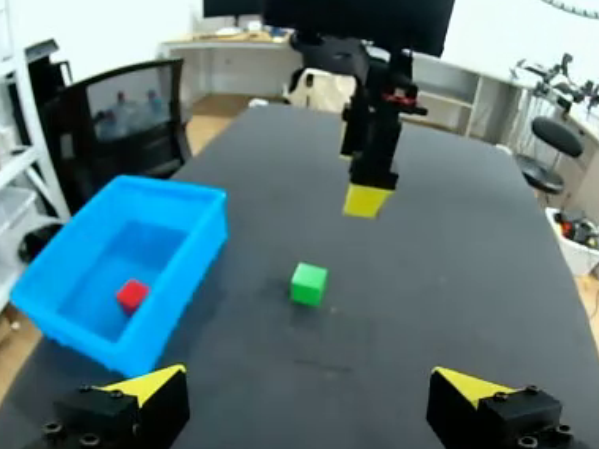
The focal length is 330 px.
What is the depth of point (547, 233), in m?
0.505
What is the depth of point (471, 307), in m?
0.365
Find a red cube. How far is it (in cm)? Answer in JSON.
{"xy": [133, 293], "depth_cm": 30.6}
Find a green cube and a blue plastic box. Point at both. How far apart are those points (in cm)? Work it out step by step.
Green cube: pixel (310, 277), depth ≈ 34.4 cm
Blue plastic box: pixel (155, 233), depth ≈ 41.6 cm
Offset across the image ≈ 21.4 cm
Depth offset = 41.6 - 34.4 = 7.2 cm
Distance = √(offset across the image² + depth offset²) = √(21.4² + 7.2²) = 22.6 cm
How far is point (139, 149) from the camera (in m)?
1.090
